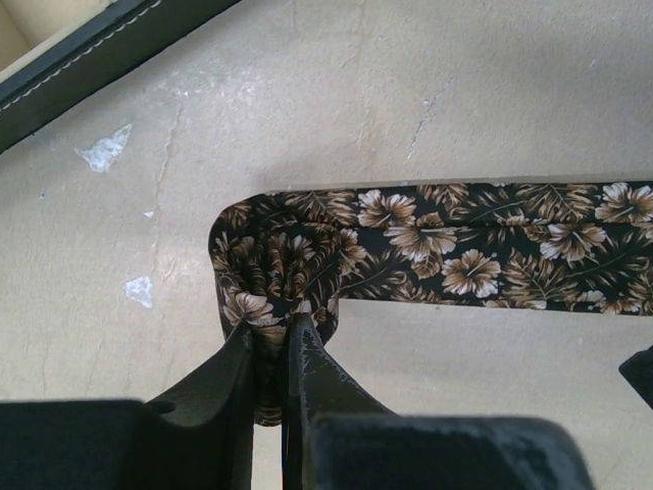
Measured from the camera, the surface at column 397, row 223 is 8 inches away.
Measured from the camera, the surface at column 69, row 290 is 9 inches away.
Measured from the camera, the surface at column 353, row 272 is 8 inches away.
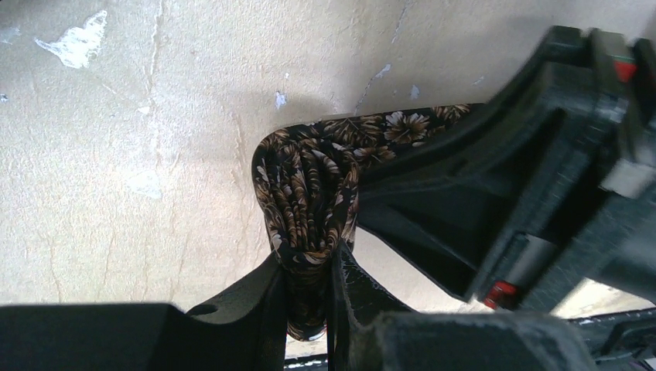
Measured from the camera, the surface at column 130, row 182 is 7 inches away.
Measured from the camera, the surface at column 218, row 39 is 6 inches away.
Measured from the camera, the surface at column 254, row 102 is 6 inches away.
